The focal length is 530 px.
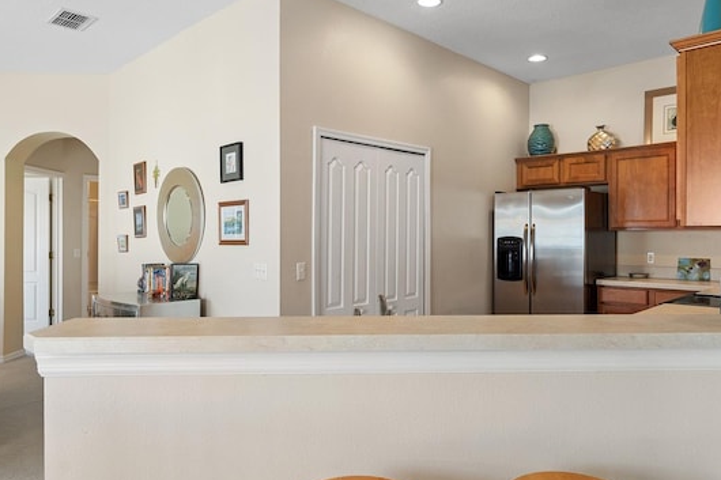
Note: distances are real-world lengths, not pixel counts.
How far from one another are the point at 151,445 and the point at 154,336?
12.0 inches

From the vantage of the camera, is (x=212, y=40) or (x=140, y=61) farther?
(x=140, y=61)

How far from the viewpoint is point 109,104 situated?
17.3 ft

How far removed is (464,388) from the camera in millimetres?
1343

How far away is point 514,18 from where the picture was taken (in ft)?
12.6

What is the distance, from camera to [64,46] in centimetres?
452

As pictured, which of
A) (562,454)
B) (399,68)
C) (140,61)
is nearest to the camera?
(562,454)

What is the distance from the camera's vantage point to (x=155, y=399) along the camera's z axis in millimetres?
1342

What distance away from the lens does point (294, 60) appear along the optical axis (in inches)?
132

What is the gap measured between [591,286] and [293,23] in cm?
312

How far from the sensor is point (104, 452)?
135cm

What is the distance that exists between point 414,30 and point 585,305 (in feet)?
8.56

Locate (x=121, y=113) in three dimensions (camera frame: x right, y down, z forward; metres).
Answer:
(-2.23, -1.18, 5.06)

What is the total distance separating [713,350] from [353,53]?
119 inches

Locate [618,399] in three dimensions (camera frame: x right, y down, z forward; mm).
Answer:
(662, 409, 1332)

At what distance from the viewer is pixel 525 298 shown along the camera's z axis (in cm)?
463

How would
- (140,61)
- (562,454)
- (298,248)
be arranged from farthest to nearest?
(140,61) → (298,248) → (562,454)

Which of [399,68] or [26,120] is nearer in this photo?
[399,68]

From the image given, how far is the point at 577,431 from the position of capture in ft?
4.39

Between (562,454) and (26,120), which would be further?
(26,120)

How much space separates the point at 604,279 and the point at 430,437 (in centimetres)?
373

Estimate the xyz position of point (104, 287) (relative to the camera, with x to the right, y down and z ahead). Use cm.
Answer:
(-251, 47, 527)

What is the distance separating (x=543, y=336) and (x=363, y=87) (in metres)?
2.86
